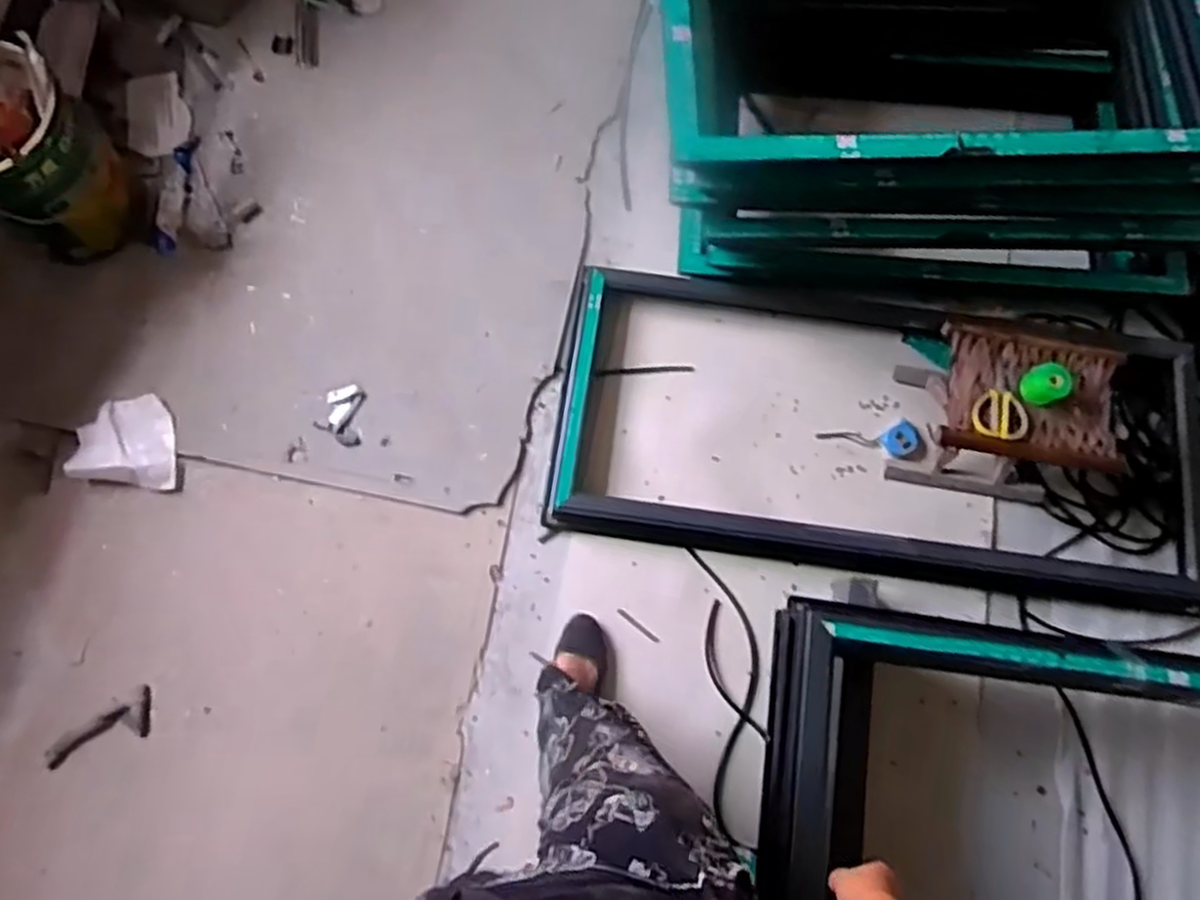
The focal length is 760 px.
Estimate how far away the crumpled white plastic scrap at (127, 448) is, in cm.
154.9
